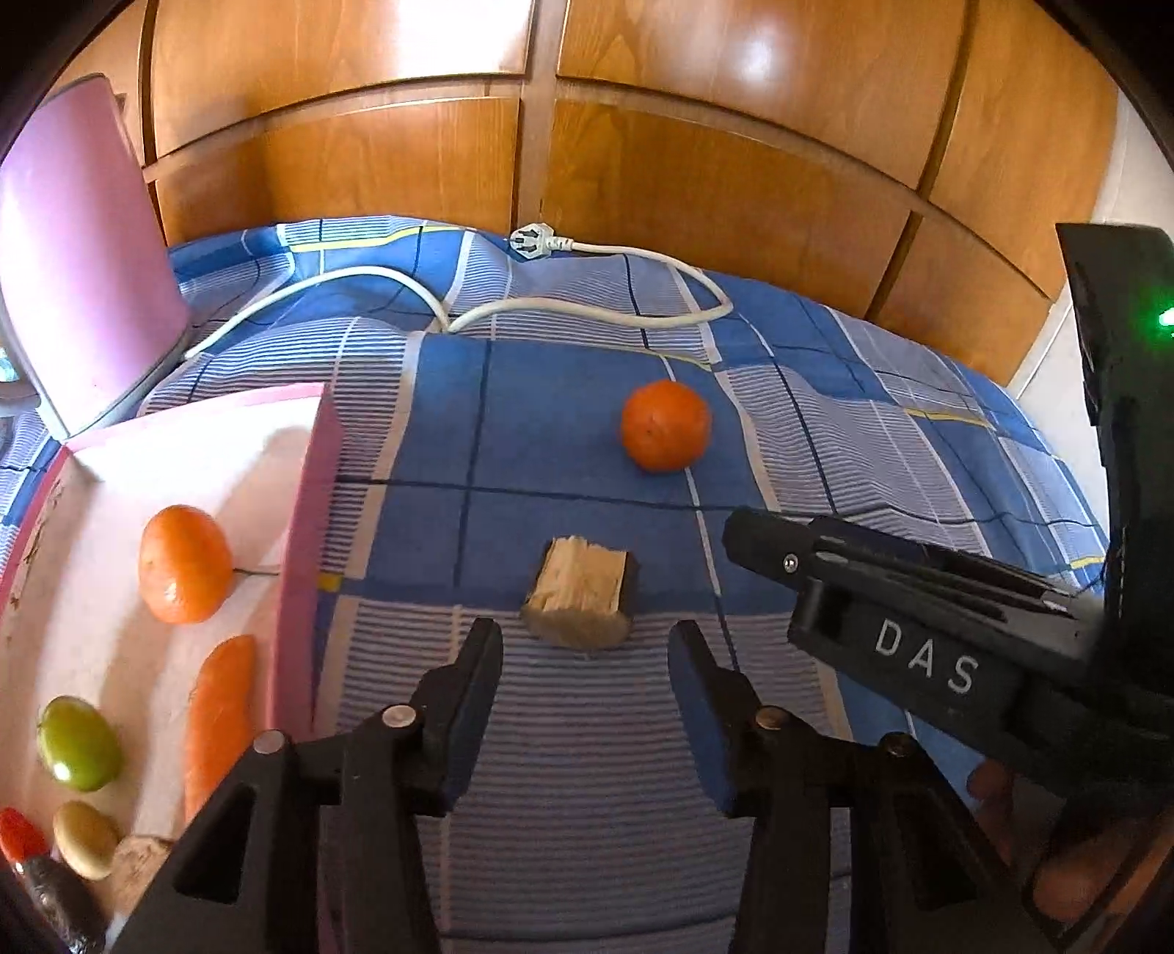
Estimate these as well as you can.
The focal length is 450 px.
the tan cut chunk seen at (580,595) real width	2.7 centimetres
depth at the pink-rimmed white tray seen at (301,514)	12.1 centimetres
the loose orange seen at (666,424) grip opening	3.9 centimetres
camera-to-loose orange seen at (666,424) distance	17.8 centimetres
